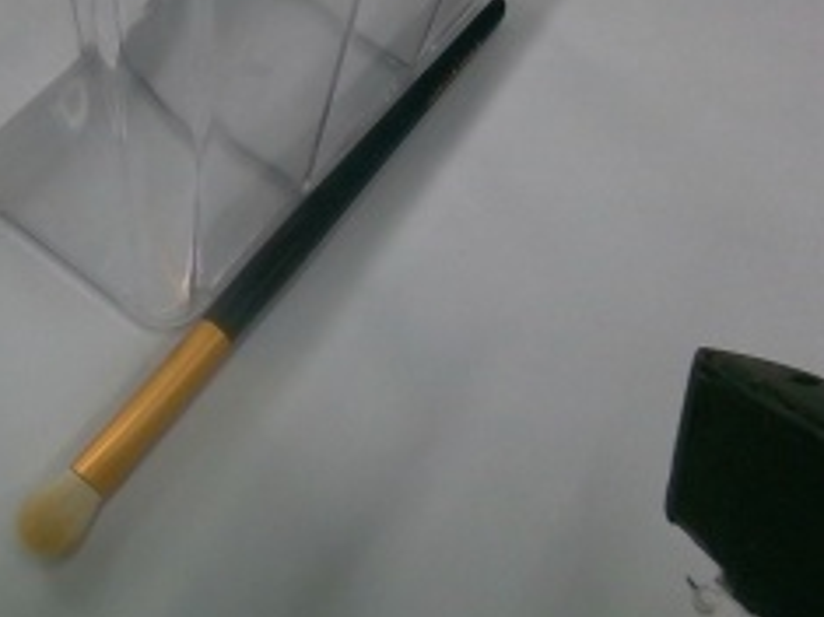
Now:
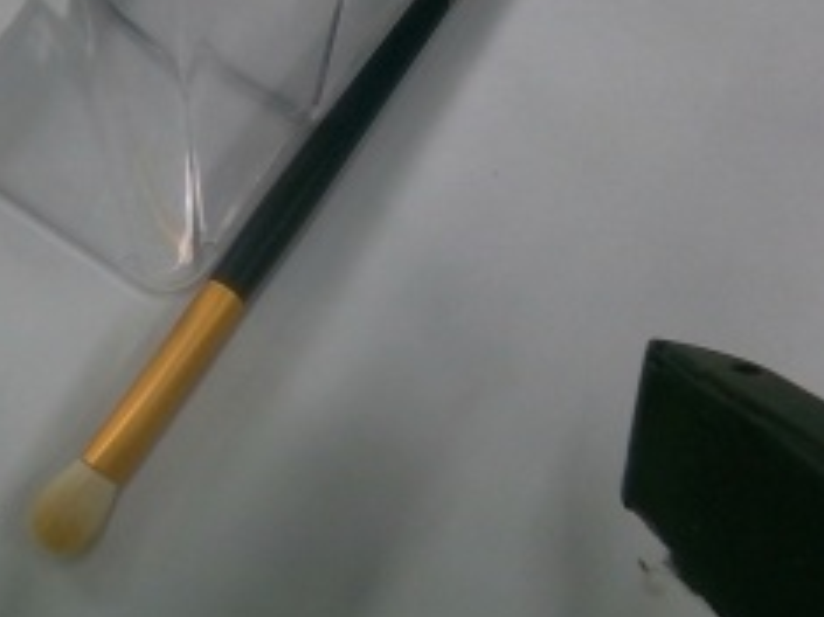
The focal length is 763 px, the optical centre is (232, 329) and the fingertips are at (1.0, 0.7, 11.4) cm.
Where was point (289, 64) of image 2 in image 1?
[285, 143]
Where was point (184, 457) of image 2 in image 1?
[165, 477]
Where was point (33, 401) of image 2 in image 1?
[28, 417]
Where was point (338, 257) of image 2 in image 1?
[319, 311]
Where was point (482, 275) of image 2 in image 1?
[448, 337]
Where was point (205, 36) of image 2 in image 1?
[217, 114]
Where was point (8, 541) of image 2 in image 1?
out of view
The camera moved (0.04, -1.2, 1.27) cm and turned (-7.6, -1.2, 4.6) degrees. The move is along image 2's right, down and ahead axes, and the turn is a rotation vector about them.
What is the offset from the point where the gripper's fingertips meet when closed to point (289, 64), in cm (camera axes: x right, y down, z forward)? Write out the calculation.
Match in image 1: (285, 143)
Lens distortion: small
Without the rotation = (285, 143) rotated by (7.6, 1.2, -4.6) degrees = (284, 27)
Shift in y = 27 - 64 = -37 px
Pixels from centre = 27 - 329 = -302 px
Depth = (focal length * move down - pixels from centre * move ahead) / shift = (763 * (-1.2) - (-302) * 1.27) / (-37) = (-915.6 - (-383.54)) / (-37) = -532.06 / (-37) = 14.4 cm
Right of the camera = (x - centre x) * depth / focal length = (289 - 232) * 14.4 / 763 = 1.1 cm
Down from the camera = (y - centre y) * depth / focal length = (64 - 329) * 14.4 / 763 = -5.0 cm
Offset = (right, down, depth) - fingertips = (1.1, -5.0, 14.4) - (1.0, 0.7, 11.4) = (0.1, -5.7, 3.0) cm
Would closing now pinch that exact spot? no
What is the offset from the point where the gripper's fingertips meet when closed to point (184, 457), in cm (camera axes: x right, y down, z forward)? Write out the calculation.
Match in image 1: (165, 477)
Lens distortion: small
Without the rotation = (165, 477) rotated by (7.6, 1.2, -4.6) degrees = (190, 378)
Shift in y = 378 - 457 = -79 px
Pixels from centre = 378 - 329 = 49 px
Depth = (focal length * move down - pixels from centre * move ahead) / shift = (763 * (-1.2) - 49 * 1.27) / (-79) = (-915.6 - 62.23) / (-79) = -977.83 / (-79) = 12.4 cm
Right of the camera = (x - centre x) * depth / focal length = (184 - 232) * 12.4 / 763 = -0.8 cm
Down from the camera = (y - centre y) * depth / focal length = (457 - 329) * 12.4 / 763 = 2.1 cm
Offset = (right, down, depth) - fingertips = (-0.8, 2.1, 12.4) - (1.0, 0.7, 11.4) = (-1.8, 1.4, 1.0) cm
Would closing now pinch that exact spot? maybe
